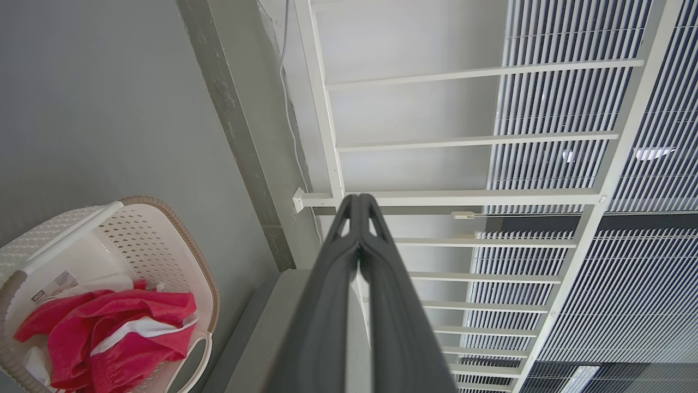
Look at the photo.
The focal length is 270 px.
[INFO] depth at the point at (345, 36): 34 inches
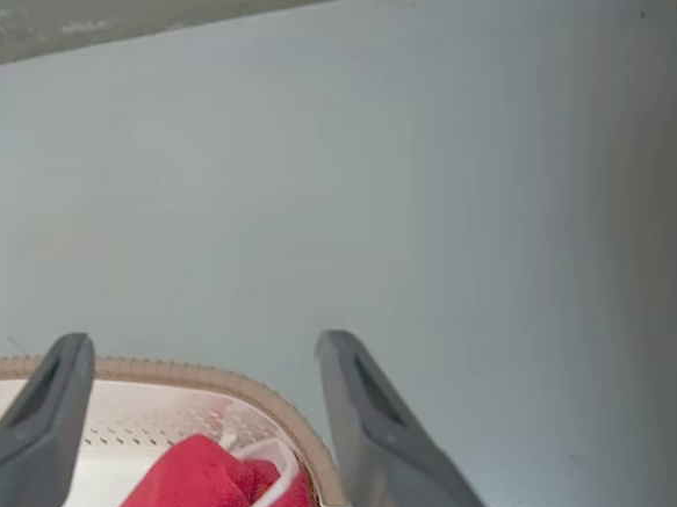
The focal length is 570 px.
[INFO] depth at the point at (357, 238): 16 inches
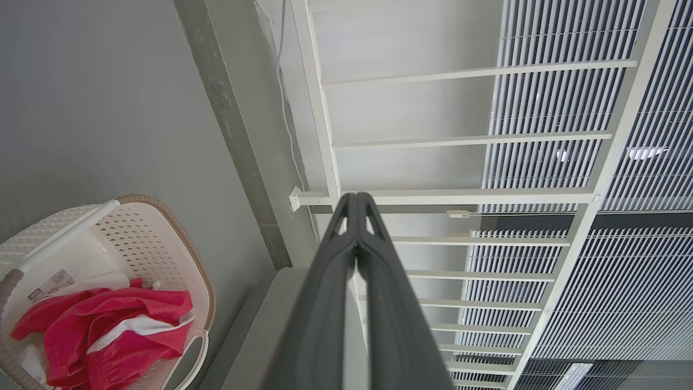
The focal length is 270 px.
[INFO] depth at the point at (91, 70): 16 inches
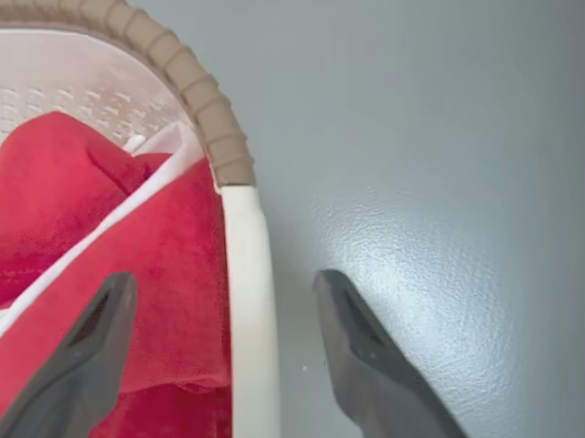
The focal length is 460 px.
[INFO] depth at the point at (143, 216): 5 inches
